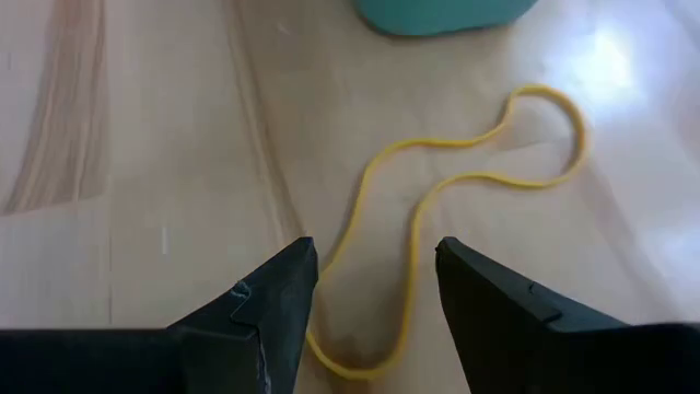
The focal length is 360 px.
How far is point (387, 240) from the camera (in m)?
0.118
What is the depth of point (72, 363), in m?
0.034
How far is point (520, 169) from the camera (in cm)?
13.3
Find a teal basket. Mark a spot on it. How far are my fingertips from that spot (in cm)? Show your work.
Where the fingertips would meet: pixel (381, 256), depth ~ 10.9 cm
Teal basket: pixel (401, 16), depth ~ 14.3 cm
Ahead = object depth - fingertip depth = 14.3 - 10.9 = 3.4 cm
Right of the fingertips ~ 1.2 cm
Down from the fingertips ~ -9.1 cm
Distance = sqrt(ahead**2 + right**2 + down**2) = sqrt(3.4**2 + 1.2**2 + (-9.1)**2) = 9.8 cm
